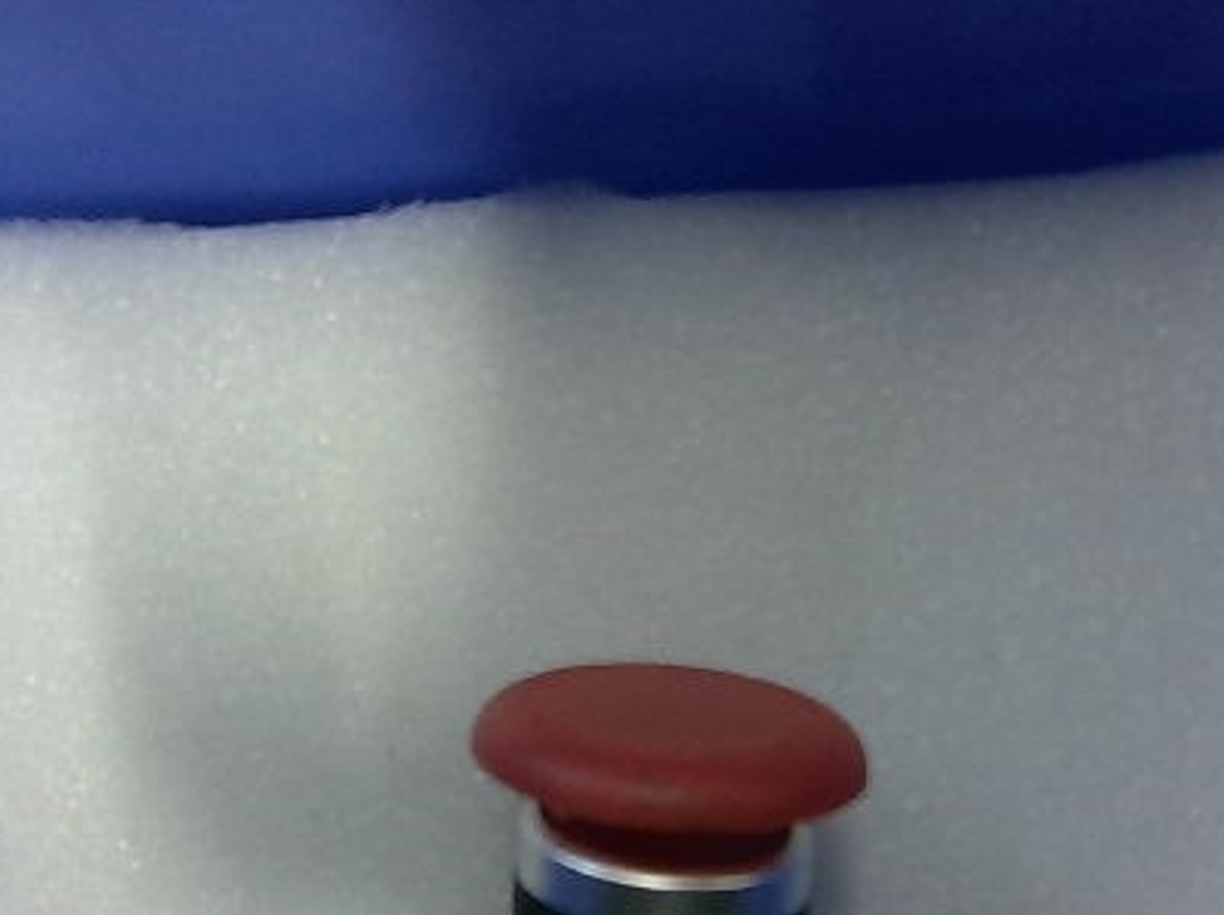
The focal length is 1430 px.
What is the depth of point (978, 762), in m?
0.169
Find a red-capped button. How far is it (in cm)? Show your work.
Position in the image: (633, 747)
Endpoints: (473, 748), (861, 748)
Size in pixels = 861 − 473 = 388 px
Physical size ≈ 3.7 cm
Distance from the camera = focal length × physical size / size in pixels = 1430 × 3.7 / 388 = 13.6 cm
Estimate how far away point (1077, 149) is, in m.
0.158
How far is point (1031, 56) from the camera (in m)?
0.144
